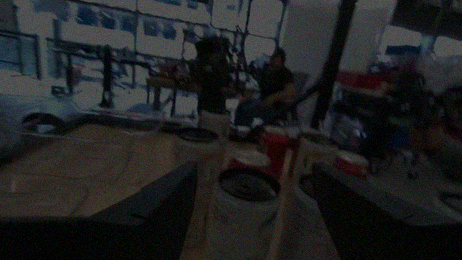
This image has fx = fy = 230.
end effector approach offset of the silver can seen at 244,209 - 0.065 metres
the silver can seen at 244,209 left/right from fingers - Left by 0.001 metres
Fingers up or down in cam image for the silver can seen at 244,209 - Down
